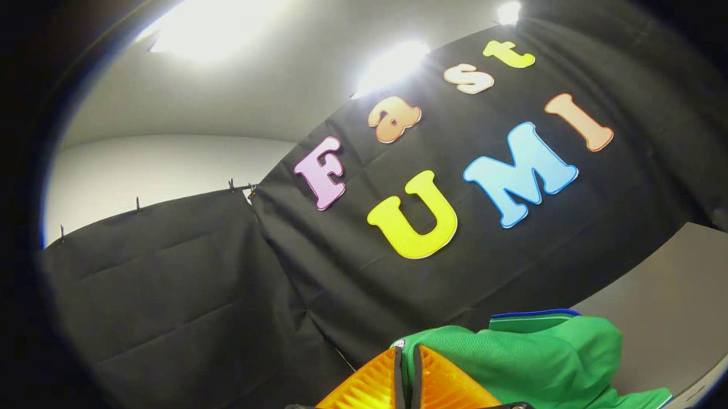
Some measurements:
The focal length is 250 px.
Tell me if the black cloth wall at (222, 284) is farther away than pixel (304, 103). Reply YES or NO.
NO

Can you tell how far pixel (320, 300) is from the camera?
about 94.5 cm

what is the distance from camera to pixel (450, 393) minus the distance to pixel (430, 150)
about -89.2 cm

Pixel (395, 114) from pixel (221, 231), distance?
about 98.4 cm

